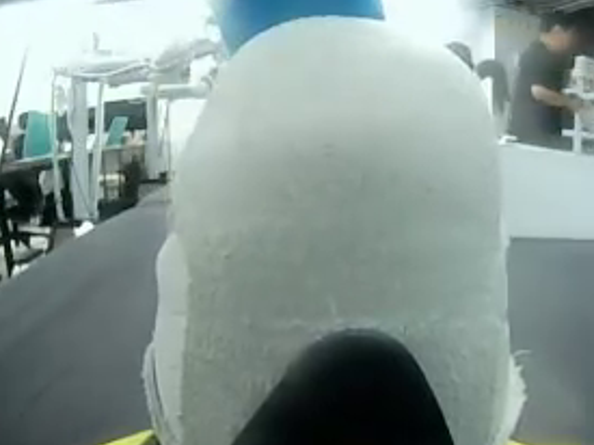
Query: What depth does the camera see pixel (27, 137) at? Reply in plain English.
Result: Seen from the camera, pixel (27, 137) lies at a depth of 204.8 centimetres.
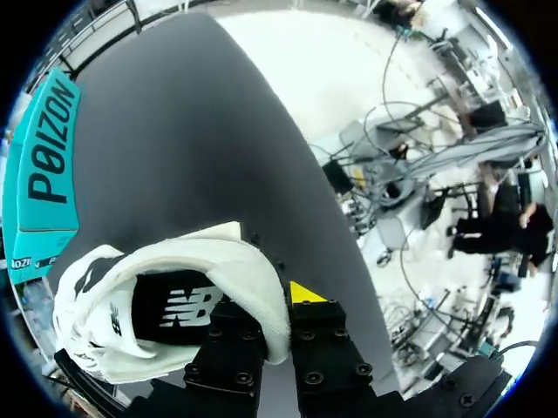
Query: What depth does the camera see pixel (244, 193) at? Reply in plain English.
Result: Seen from the camera, pixel (244, 193) lies at a depth of 24.0 centimetres.
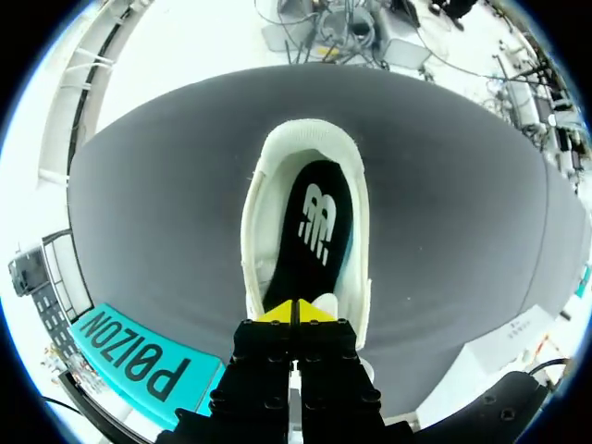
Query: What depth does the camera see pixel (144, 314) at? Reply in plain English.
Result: Seen from the camera, pixel (144, 314) lies at a depth of 26.7 centimetres.
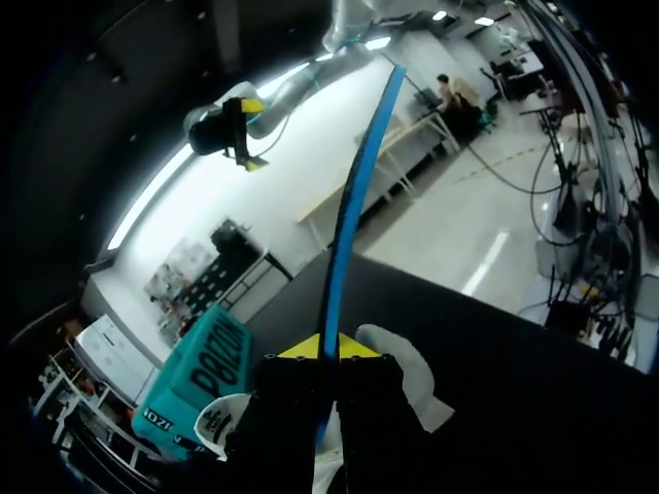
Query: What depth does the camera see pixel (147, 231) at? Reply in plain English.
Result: Seen from the camera, pixel (147, 231) lies at a depth of 240.0 centimetres.
